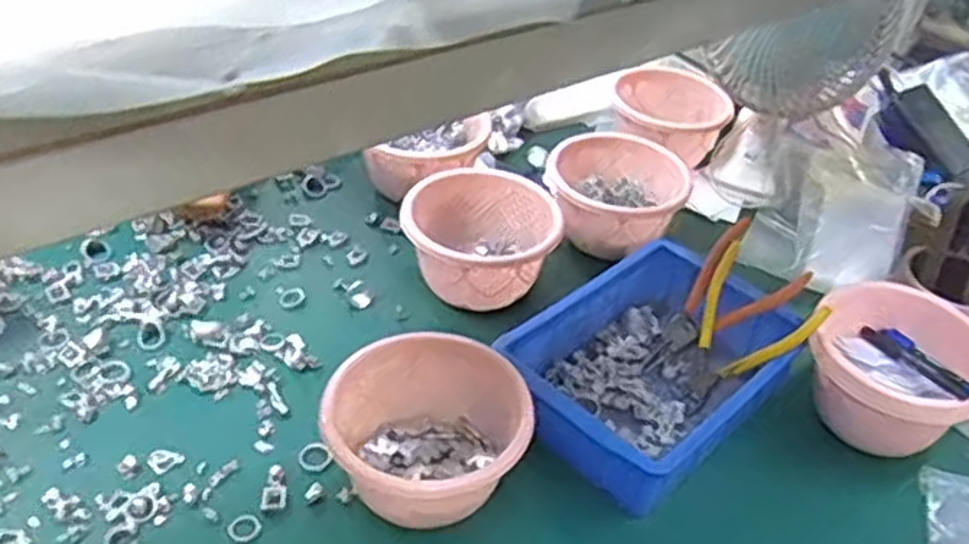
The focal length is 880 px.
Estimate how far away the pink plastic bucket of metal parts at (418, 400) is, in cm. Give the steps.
Edge pixels: (318, 427), (534, 427)
Physical span ≈ 16.4 cm
Apparent span = 534 − 318 = 216 px
Distance = focal length × physical span / apparent span = 880 × 16.4 / 216 = 66.8 cm
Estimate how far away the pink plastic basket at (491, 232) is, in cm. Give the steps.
Edge pixels: (399, 224), (563, 224)
Physical span ≈ 16.3 cm
Apparent span = 563 − 399 = 164 px
Distance = focal length × physical span / apparent span = 880 × 16.3 / 164 = 87.5 cm
